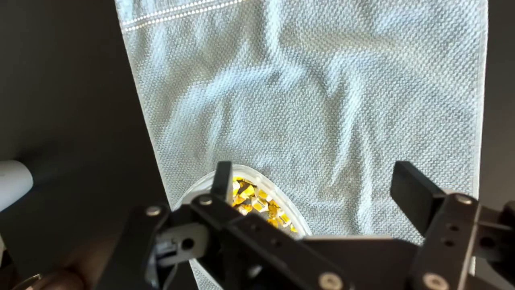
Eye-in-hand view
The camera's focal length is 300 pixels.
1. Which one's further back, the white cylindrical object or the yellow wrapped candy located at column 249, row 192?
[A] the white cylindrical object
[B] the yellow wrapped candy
[A] the white cylindrical object
